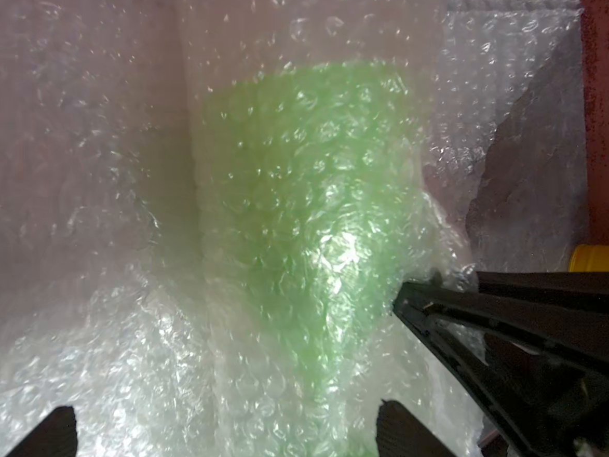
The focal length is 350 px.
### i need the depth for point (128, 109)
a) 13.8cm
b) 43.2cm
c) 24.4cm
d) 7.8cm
a

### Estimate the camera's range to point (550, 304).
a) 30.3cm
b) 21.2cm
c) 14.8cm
c

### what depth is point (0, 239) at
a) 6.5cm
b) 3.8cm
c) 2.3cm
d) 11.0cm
d

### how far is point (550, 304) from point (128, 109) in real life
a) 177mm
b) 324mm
a

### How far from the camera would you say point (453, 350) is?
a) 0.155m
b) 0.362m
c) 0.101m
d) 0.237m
a

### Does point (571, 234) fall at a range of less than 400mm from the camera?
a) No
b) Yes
a

